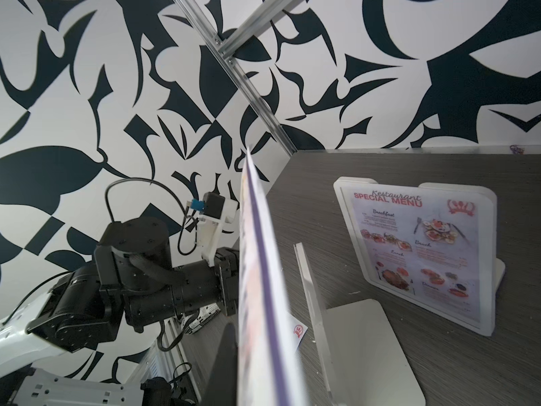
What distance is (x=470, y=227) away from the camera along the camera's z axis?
25.2 cm

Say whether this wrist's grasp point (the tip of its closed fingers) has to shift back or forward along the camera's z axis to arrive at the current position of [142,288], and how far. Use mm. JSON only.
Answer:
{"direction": "forward", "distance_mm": 144}

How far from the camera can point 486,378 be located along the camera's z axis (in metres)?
0.308

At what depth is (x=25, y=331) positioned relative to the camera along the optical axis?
0.233 m

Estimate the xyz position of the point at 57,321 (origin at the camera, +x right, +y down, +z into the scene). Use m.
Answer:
(-0.238, 0.124, 0.228)

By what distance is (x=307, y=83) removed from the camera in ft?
2.068

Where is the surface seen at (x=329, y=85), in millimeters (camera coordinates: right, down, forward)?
(145, -278, 598)

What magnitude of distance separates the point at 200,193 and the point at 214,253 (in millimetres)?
481

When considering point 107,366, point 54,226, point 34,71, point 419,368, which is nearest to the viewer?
point 419,368

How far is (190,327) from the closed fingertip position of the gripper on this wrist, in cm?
65.0

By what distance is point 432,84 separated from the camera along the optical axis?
47.2 cm

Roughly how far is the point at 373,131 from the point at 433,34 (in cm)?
24.1

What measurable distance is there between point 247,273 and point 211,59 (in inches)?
30.39

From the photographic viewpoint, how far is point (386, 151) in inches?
24.72

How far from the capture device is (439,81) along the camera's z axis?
18.16 inches

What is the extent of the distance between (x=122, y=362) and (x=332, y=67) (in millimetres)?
1005

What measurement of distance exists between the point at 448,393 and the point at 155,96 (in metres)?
0.812

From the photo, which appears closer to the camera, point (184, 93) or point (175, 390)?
point (175, 390)

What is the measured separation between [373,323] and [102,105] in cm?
75.8

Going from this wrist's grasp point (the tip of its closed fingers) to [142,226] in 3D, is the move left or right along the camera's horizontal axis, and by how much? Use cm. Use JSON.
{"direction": "left", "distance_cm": 13.6}

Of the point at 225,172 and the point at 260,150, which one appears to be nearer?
the point at 225,172

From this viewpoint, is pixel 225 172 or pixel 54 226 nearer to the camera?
pixel 54 226

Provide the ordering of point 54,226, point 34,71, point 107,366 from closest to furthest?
point 34,71
point 54,226
point 107,366

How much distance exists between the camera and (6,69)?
0.434 metres

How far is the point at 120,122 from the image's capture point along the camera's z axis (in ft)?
1.885

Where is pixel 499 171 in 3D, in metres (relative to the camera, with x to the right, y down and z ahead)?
(0.392, -0.051, 0.440)

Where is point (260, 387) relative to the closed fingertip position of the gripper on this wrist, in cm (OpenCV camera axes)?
(0.7, -0.5, -3.3)
